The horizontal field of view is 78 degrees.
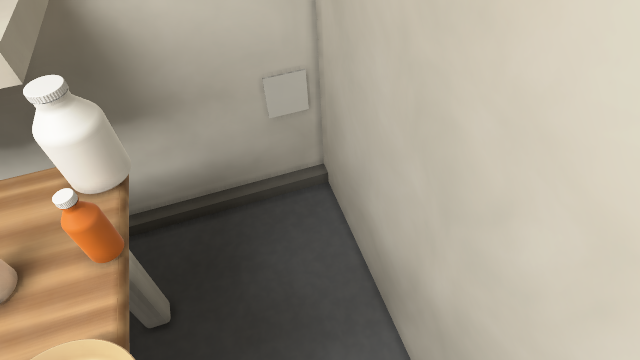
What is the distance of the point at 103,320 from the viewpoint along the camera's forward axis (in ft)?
2.392

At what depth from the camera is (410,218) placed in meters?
1.096

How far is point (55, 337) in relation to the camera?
71.2cm

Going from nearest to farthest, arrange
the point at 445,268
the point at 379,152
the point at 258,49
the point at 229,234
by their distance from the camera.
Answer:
the point at 445,268 → the point at 379,152 → the point at 258,49 → the point at 229,234

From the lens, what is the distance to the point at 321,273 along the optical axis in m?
1.712

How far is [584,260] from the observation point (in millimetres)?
532

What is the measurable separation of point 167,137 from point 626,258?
5.117ft

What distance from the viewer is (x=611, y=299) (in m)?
0.506

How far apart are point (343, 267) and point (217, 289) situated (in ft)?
1.800

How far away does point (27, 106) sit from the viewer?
136.6 cm

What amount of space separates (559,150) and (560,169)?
1.05 inches

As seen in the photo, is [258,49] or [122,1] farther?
[258,49]

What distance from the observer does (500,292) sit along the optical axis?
0.753 m

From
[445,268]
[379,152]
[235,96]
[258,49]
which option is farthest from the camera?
[235,96]

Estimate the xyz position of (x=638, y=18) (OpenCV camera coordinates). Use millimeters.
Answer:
(311, -158, 385)

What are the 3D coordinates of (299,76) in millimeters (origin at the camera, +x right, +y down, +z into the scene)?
(-84, -424, 1617)

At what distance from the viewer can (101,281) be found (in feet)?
2.568

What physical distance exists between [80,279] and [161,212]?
1.132 metres

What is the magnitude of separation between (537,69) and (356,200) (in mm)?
1122

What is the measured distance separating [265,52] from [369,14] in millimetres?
610

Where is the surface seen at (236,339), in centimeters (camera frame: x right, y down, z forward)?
(-32.6, 62.3, 154.0)

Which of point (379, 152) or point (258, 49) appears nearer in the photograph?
point (379, 152)

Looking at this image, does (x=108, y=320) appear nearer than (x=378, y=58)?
Yes
